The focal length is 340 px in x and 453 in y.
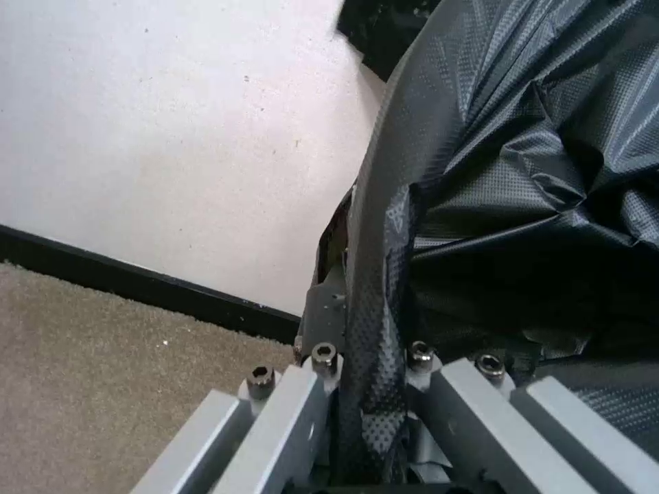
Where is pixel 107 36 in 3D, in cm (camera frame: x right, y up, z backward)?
(-24.4, 17.7, -36.1)

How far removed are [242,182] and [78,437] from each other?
0.318m

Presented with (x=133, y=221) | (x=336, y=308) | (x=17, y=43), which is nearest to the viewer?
(x=336, y=308)

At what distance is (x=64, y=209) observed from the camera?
0.461 metres

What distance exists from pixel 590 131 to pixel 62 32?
1.568 ft

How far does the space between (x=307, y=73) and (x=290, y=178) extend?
11.1 cm

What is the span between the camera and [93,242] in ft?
1.611

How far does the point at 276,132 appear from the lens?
16.95 inches

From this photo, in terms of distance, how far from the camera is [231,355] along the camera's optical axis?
0.562 meters

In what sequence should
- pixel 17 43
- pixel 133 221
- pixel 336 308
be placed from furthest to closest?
pixel 133 221 → pixel 17 43 → pixel 336 308

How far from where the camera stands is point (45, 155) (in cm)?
42.2

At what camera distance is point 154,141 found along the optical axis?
424 mm

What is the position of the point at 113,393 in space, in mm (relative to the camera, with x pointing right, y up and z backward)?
(-299, -148, -457)

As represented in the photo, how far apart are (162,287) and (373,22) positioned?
0.430m

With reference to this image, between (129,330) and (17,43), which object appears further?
(129,330)

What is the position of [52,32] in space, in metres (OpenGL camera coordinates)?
(-0.300, 0.177, -0.356)

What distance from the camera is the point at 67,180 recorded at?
0.440 metres

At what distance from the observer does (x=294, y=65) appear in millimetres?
392

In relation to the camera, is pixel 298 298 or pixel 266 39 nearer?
pixel 266 39

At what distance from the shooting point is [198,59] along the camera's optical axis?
0.380 meters

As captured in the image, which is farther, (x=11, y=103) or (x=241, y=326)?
(x=241, y=326)

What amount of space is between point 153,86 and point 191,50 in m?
0.059
